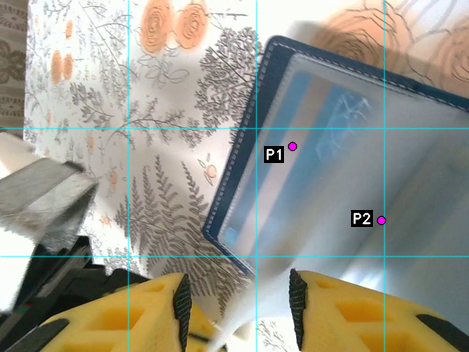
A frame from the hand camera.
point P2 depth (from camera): 105 mm
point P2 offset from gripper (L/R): right 53 mm
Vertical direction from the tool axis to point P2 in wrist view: up
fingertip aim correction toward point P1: right 22 mm; up 33 mm
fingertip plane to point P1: 42 mm
